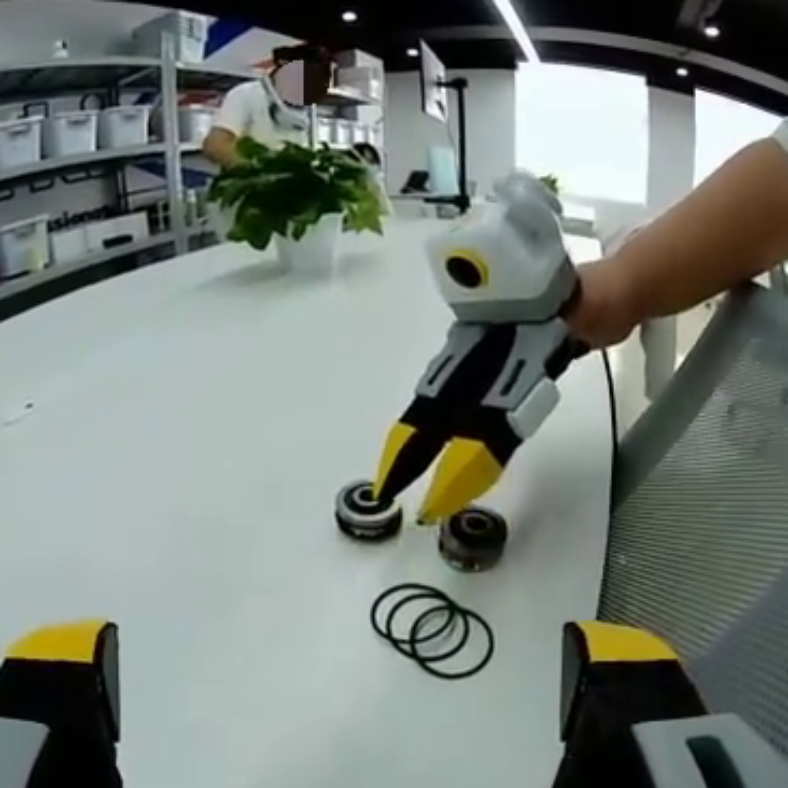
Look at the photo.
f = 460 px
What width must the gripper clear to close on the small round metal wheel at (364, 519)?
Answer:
About 4.0 centimetres
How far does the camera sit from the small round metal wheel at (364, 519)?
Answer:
About 27.3 centimetres
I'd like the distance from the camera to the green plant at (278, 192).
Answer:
About 79.4 centimetres
